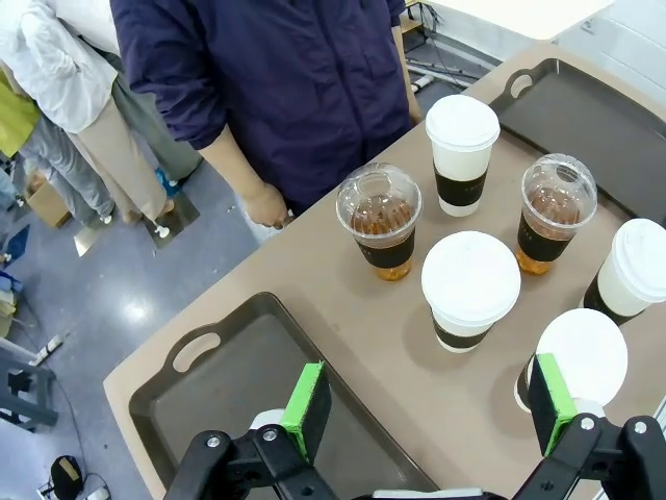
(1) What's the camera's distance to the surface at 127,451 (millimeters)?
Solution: 1326 millimeters
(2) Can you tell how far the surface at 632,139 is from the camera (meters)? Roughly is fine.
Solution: 0.52 meters
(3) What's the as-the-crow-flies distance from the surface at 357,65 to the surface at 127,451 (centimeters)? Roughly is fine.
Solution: 168 centimeters
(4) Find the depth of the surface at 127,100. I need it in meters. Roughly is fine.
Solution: 1.46 meters
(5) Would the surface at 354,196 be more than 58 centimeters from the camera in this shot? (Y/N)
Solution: N
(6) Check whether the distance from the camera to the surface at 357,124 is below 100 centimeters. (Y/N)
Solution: Y
